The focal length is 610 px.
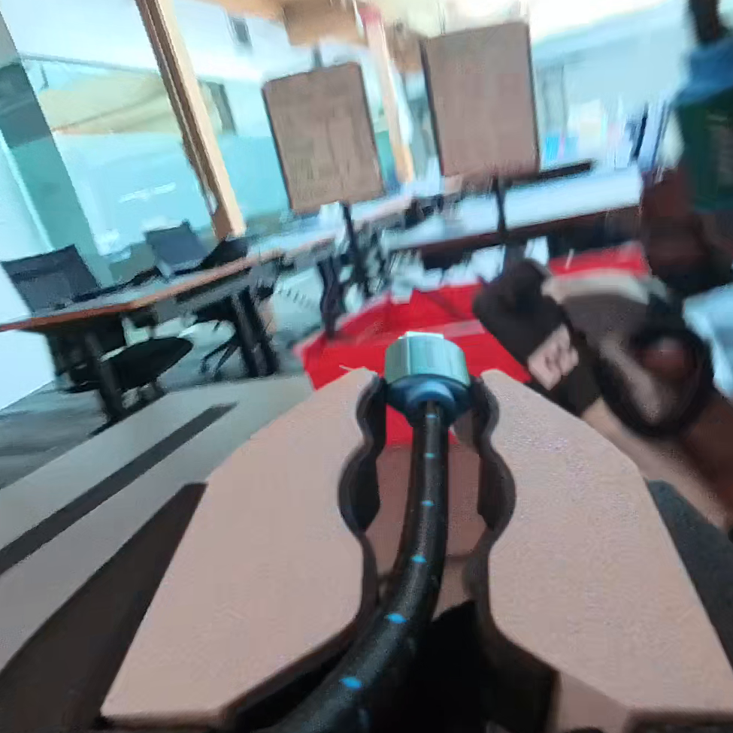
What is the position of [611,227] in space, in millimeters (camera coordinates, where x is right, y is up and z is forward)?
(725, 392, 1733)

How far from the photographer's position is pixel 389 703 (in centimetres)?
6.7

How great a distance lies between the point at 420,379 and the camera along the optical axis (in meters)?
0.128

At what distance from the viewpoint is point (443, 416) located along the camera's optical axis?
0.402ft

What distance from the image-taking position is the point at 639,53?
5.040 metres

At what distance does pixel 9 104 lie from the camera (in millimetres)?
5504

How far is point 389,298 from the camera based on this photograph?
707 mm

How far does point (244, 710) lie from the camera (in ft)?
0.202

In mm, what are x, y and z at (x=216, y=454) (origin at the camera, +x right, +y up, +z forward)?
(-151, -97, 647)

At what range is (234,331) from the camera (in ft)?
11.760

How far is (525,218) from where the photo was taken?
5.922 ft
